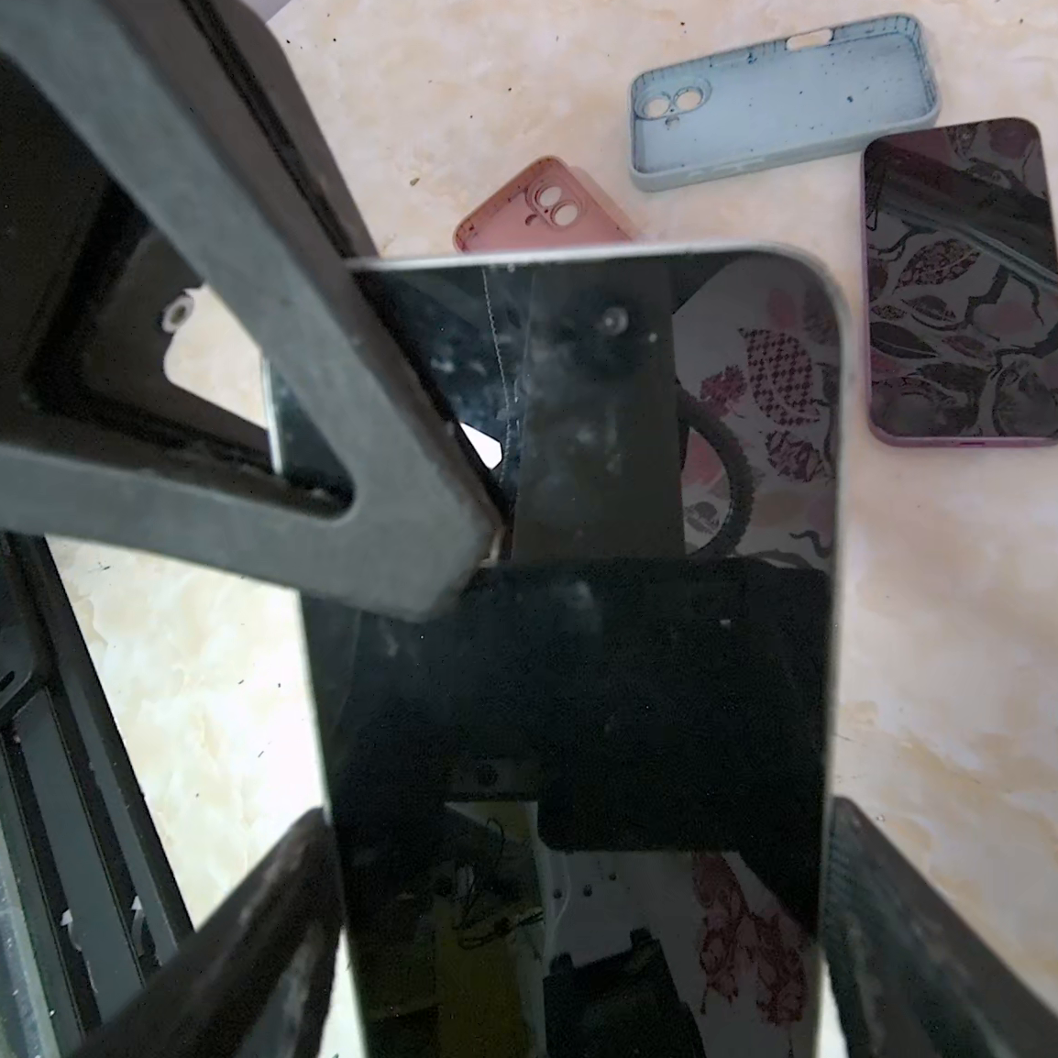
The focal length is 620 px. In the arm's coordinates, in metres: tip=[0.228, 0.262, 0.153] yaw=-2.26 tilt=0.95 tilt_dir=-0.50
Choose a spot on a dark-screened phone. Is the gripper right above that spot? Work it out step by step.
Dark-screened phone: pixel (582, 677)
Going straight down, the gripper lands at: (571, 837)
Error right in the picture ~ 0.008 m
Error up in the picture ~ 0.019 m
Picture right, in the arm's axes = (cos(yaw), sin(yaw)) = (cos(-2.26), sin(-2.26)) = (-0.636, -0.772)
Picture up, in the arm's axes = (-sin(yaw), cos(yaw)) = (0.772, -0.636)
Move = error right * picture right + error up * picture up = 0.008 * (-0.636, -0.772) + 0.019 * (0.772, -0.636) = (0.010, -0.018) m
New position = tip + move = (0.228, 0.262) + (0.010, -0.018) = (0.238, 0.244) m
Length of the move = sqrt(0.010**2 + (-0.018)**2) = 0.021 m
Lined up (within 0.02 m)? 0.021 >= 0.02, so no
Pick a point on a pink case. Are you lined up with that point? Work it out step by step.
Pink case: pixel (542, 212)
Going straight down, the gripper lands at: (571, 837)
Error right in the picture ~ -0.049 m
Error up in the picture ~ 0.280 m
Picture right, in the arm's axes = (cos(yaw), sin(yaw)) = (cos(-2.26), sin(-2.26)) = (-0.636, -0.772)
Picture up, in the arm's axes = (-sin(yaw), cos(yaw)) = (0.772, -0.636)
Move = error right * picture right + error up * picture up = -0.049 * (-0.636, -0.772) + 0.280 * (0.772, -0.636) = (0.247, -0.140) m
New position = tip + move = (0.228, 0.262) + (0.247, -0.140) = (0.475, 0.122) m
Length of the move = sqrt(0.247**2 + (-0.140)**2) = 0.284 m
Lined up (within 0.02 m)? 0.284 >= 0.02, so no
